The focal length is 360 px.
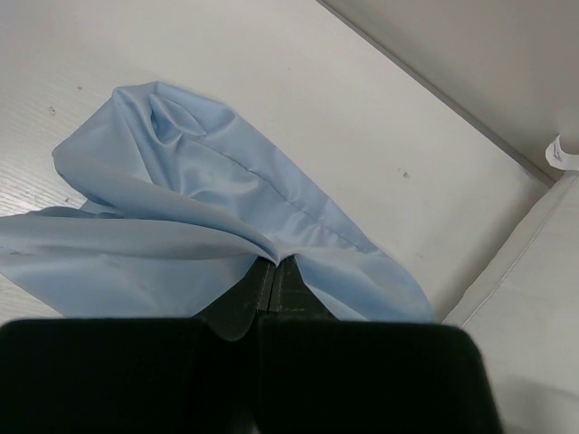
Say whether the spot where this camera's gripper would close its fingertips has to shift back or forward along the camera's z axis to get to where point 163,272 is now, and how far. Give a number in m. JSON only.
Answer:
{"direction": "forward", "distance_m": 0.125}

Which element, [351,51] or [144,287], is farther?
[351,51]

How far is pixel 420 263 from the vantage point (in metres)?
0.526

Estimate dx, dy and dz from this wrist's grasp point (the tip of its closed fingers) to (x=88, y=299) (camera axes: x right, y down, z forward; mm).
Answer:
(-148, 44, 121)

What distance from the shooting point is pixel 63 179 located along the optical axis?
12.59 inches

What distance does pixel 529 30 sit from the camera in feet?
1.389

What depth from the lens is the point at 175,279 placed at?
27.7 cm

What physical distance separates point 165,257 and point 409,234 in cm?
36.7

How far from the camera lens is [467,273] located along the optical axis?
0.574m

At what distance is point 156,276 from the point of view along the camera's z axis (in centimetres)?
27.5

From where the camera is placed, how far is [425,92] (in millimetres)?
547

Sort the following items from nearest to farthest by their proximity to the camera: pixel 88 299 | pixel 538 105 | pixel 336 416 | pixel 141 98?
pixel 336 416
pixel 88 299
pixel 141 98
pixel 538 105

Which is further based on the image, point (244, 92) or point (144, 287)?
point (244, 92)

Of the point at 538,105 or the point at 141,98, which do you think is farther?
the point at 538,105

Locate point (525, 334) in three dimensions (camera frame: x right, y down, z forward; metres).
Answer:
(0.334, 0.162, 0.498)

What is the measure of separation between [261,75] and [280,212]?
6.60 inches

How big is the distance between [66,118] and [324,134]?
0.928 feet

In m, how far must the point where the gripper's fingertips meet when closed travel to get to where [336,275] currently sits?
0.231

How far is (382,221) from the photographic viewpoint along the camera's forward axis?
1.623ft

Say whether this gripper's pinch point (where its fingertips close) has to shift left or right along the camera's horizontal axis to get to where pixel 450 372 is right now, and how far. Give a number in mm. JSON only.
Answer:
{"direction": "right", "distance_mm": 20}

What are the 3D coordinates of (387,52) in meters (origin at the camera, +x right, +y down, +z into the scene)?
(0.145, -0.248, 0.523)

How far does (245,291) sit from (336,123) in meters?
0.401

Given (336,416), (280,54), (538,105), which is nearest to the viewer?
(336,416)

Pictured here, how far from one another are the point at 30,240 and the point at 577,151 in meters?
0.695

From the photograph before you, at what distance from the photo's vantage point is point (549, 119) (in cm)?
55.9

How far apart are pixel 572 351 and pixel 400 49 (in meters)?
0.475

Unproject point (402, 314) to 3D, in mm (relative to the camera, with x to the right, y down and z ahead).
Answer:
(132, 110, 415)
